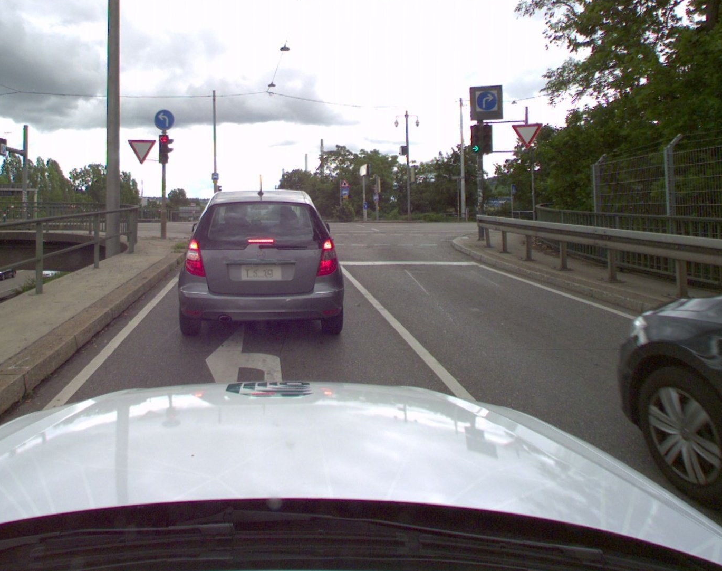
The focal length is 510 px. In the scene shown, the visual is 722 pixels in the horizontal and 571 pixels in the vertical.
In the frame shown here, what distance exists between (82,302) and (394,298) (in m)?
4.26

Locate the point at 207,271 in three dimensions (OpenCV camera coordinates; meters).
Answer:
(-1.52, -0.12, 4.94)

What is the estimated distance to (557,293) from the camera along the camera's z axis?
8.40 m

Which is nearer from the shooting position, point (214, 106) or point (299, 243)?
point (299, 243)

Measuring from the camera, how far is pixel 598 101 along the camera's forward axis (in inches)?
701

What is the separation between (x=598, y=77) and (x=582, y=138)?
7.36 metres

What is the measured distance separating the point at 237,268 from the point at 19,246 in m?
15.3

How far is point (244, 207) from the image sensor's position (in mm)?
6299

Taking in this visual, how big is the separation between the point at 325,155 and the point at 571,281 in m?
69.4

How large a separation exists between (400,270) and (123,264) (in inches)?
208

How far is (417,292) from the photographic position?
8275 mm

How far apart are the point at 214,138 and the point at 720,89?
3899 cm

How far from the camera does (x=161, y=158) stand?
14.0 meters

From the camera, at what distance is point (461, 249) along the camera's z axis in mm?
14283

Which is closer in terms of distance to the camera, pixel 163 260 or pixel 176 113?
pixel 163 260

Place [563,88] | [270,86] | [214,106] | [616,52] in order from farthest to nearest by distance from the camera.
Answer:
1. [214,106]
2. [270,86]
3. [563,88]
4. [616,52]

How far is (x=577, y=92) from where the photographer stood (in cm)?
1952

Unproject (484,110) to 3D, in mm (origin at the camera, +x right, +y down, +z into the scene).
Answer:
(3643, -5187, 15634)

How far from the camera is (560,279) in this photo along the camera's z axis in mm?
9128

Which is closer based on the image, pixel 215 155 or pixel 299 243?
pixel 299 243

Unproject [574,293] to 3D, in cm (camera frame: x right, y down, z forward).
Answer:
(306, 3, 851)

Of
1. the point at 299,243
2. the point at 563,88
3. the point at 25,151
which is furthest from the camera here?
the point at 25,151

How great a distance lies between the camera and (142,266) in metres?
8.90
